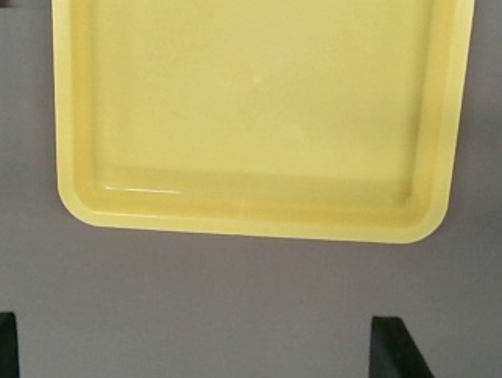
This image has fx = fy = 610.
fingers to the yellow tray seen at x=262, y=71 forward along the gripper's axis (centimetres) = 36.4
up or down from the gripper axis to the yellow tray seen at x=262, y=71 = up
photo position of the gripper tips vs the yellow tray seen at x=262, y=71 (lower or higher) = lower
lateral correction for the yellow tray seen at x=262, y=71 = right
